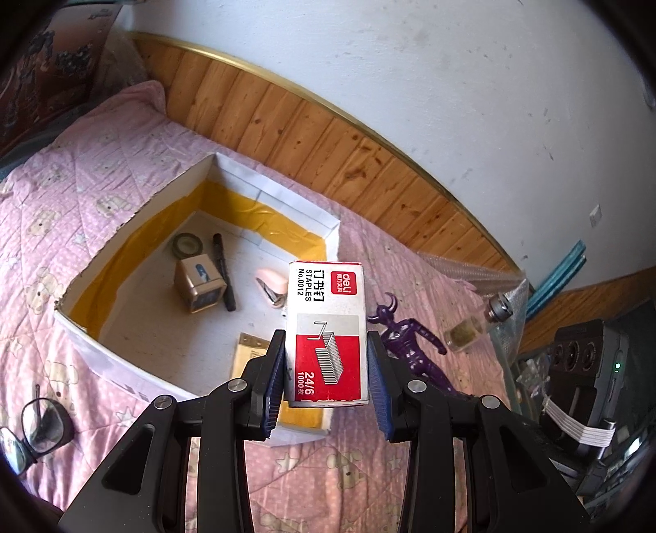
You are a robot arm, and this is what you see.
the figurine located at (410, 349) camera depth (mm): 159
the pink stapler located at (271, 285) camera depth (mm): 347
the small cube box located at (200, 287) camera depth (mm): 259
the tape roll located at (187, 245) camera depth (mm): 329
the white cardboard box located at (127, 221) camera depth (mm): 166
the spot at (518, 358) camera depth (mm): 1346
